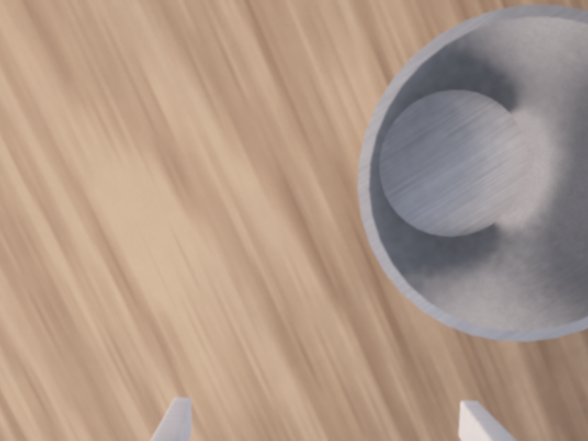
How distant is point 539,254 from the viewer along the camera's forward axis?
202 millimetres

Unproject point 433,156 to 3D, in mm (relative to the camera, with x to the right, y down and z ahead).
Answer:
(53, -24, 232)

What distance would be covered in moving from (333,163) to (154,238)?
0.08m

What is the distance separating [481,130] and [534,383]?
10.6 cm

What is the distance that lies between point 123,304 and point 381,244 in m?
0.13

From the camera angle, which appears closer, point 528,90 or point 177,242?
point 528,90

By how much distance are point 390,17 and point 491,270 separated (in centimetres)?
10.1

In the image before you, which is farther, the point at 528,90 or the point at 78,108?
the point at 78,108

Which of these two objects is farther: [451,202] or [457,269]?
[451,202]

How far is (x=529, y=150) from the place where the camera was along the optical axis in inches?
9.06

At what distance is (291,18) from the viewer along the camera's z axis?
0.23 metres

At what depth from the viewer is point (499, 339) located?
0.548 ft

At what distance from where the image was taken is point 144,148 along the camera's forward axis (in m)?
0.23

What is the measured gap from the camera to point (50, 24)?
228mm

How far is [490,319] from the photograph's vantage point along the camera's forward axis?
0.17 metres

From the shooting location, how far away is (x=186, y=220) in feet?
0.79

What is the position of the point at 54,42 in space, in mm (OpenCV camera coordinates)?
(-93, -69, 229)
